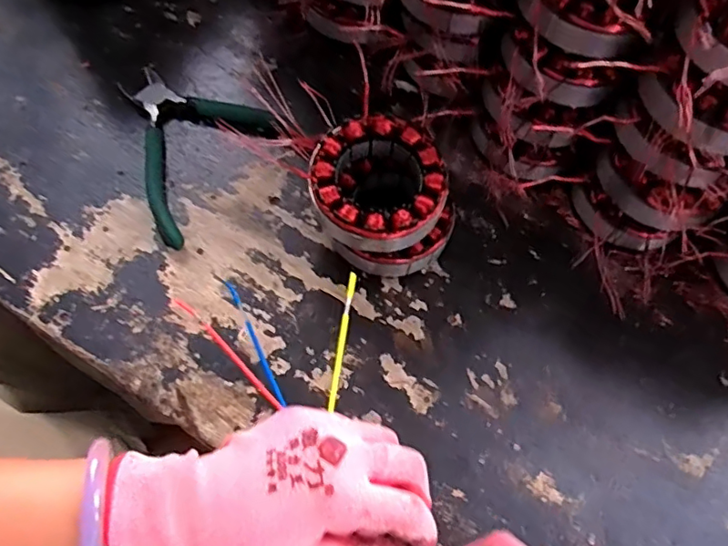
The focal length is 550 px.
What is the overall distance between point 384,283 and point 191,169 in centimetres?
16.6

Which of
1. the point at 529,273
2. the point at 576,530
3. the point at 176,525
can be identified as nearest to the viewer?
the point at 176,525

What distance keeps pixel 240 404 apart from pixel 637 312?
0.933 ft

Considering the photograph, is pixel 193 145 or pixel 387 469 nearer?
pixel 387 469

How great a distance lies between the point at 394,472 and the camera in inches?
10.21

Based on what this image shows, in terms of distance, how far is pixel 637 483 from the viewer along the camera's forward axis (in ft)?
1.105

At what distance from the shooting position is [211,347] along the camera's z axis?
357mm

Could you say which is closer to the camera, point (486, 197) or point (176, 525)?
point (176, 525)

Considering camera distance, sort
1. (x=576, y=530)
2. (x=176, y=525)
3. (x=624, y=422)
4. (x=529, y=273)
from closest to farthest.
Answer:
(x=176, y=525)
(x=576, y=530)
(x=624, y=422)
(x=529, y=273)

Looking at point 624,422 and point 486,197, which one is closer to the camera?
point 624,422

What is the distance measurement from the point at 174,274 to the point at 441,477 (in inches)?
8.83

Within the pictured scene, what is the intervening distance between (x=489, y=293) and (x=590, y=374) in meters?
0.088

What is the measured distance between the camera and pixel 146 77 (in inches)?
17.42

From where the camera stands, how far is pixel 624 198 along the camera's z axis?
376mm

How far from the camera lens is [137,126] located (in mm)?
426

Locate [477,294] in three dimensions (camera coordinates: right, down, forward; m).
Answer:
(0.081, 0.018, 0.391)

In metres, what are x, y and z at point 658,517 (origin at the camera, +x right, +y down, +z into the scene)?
(0.185, 0.154, 0.327)

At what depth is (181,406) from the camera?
1.094ft

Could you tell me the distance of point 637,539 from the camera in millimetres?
320

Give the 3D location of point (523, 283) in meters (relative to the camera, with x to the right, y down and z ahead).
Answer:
(0.115, 0.010, 0.397)

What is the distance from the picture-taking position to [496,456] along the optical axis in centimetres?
33.8

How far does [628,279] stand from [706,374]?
84mm

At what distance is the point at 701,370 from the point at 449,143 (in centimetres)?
24.8
